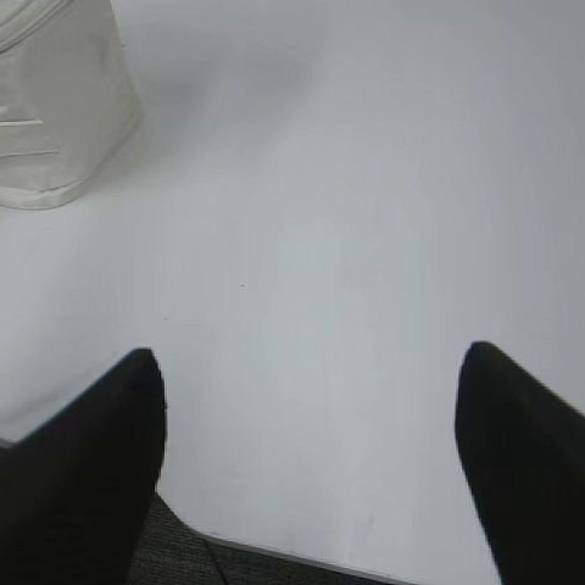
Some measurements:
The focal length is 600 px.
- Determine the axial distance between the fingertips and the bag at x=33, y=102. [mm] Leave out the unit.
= 230
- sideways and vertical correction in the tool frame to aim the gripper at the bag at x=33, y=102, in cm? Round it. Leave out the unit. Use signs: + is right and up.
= (-14, 2)
